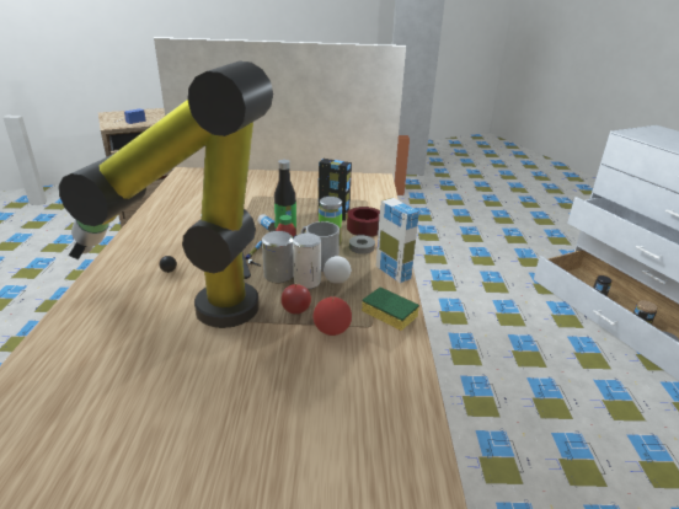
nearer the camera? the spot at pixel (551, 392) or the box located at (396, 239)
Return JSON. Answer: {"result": "box located at (396, 239)"}
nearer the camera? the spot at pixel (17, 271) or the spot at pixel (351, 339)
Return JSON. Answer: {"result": "spot at pixel (351, 339)"}
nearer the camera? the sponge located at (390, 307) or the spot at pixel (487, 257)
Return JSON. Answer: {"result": "sponge located at (390, 307)"}
